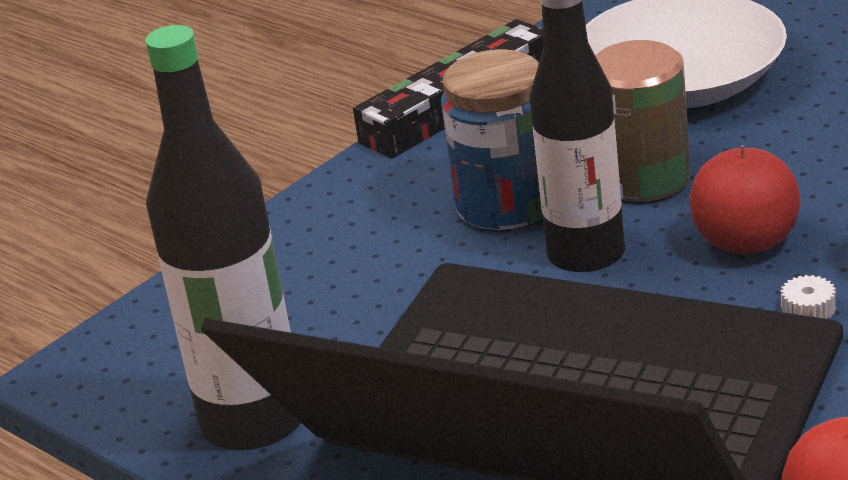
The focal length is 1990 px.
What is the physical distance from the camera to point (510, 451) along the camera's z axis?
124.9 centimetres

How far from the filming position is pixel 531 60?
60.11 inches

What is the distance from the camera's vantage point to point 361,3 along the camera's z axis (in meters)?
3.527

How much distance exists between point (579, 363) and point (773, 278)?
17.7 cm

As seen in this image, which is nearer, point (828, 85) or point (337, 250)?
point (337, 250)

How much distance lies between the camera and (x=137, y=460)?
1373mm

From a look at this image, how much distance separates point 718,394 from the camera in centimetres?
133.5

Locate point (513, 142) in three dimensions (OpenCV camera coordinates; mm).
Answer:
(68, -74, 1507)

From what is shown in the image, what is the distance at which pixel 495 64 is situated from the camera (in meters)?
1.529

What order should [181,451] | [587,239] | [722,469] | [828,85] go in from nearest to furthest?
[722,469]
[181,451]
[587,239]
[828,85]

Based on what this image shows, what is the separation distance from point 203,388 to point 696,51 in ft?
2.038

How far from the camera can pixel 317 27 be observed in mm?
3469

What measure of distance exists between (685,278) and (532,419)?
1.115 ft

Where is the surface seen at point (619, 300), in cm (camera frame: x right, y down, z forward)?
(14.1, 4.4, 144.0)

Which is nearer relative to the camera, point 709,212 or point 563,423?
point 563,423

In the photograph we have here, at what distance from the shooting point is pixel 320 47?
3.404 meters

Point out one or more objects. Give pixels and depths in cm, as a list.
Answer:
- bottle (212, 250): 127.8 cm
- gear (809, 297): 140.8 cm

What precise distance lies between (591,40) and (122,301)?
1.572 feet
